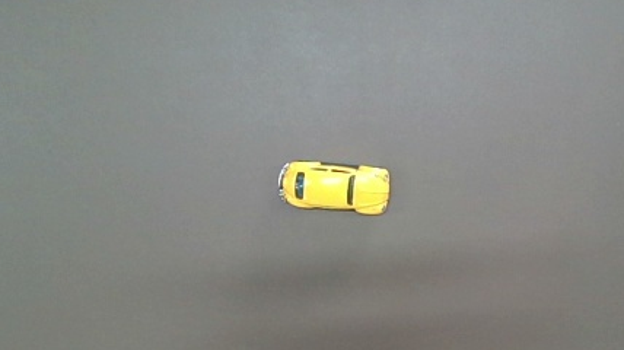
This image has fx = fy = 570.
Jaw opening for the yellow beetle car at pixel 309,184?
0.047 m
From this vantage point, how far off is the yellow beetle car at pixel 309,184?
0.553 m, roughly.
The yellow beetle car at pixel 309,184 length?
Around 0.110 m, longest side.
